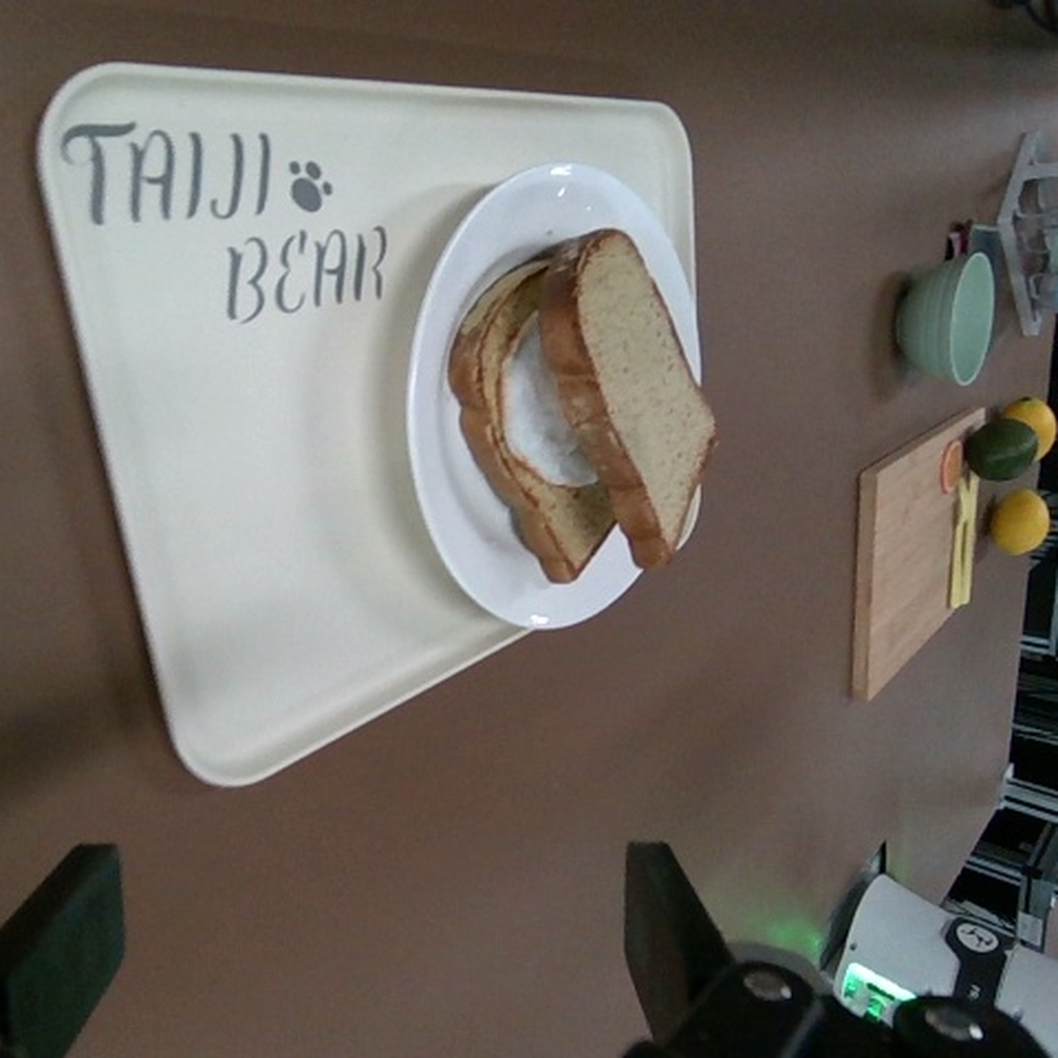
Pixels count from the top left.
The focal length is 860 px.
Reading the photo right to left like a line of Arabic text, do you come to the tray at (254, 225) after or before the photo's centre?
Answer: After.
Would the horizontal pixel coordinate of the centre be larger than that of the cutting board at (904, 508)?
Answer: No.
